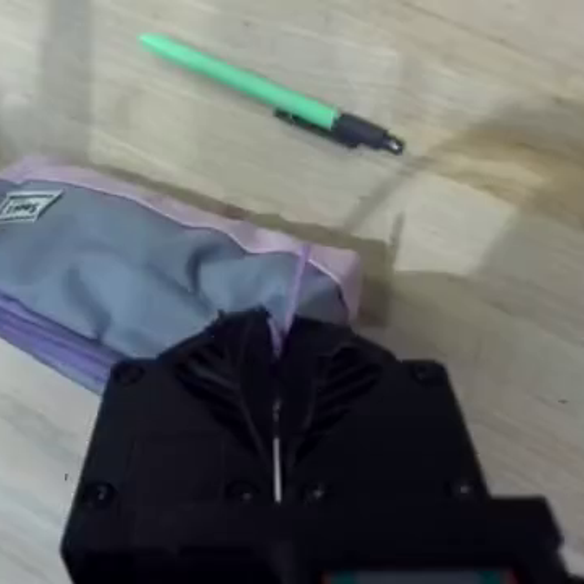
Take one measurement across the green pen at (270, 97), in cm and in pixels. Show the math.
Actual size ≈ 14.3 cm
Edges: (145, 45), (401, 152)
Apparent size = √((401 - 145)² + (152 - 45)²) = 277 px
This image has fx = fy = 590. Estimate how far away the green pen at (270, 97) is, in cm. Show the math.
Depth = focal length × actual size / apparent size = 590 × 14.3 / 277 = 30.5 cm
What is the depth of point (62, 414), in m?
0.37
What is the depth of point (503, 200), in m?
0.27
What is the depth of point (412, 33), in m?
0.27
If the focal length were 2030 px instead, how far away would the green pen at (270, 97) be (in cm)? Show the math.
Depth = focal length × actual size / apparent size = 2030 × 14.3 / 277 = 104.8 cm
